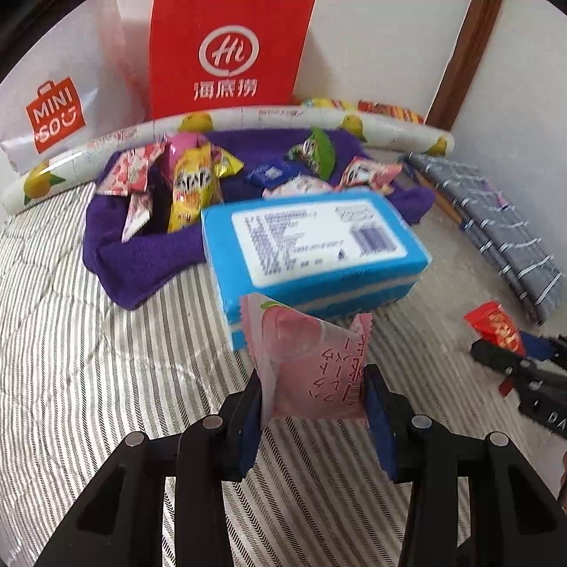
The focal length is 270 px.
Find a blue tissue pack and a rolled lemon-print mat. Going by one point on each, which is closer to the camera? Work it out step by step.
Blue tissue pack: pixel (312, 244), depth ~ 16.9 cm
Rolled lemon-print mat: pixel (242, 122), depth ~ 30.0 cm
Depths: 16.9 < 30.0
Closer: blue tissue pack
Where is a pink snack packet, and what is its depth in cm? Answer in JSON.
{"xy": [312, 358], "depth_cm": 10.4}
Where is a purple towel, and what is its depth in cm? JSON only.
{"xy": [146, 253], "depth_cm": 17.0}
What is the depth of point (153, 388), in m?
0.151
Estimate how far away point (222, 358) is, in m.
0.175
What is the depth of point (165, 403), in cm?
14.7
